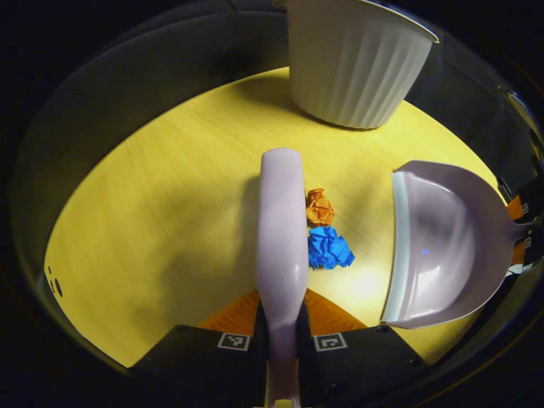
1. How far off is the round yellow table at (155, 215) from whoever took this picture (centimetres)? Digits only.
19.9
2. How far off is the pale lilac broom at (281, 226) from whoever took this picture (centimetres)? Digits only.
11.5
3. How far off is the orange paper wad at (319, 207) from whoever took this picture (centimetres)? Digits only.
17.4
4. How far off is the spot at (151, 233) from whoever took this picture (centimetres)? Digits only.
18.8
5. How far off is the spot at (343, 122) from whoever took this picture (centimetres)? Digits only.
23.7
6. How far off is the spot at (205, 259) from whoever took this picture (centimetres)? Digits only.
17.7
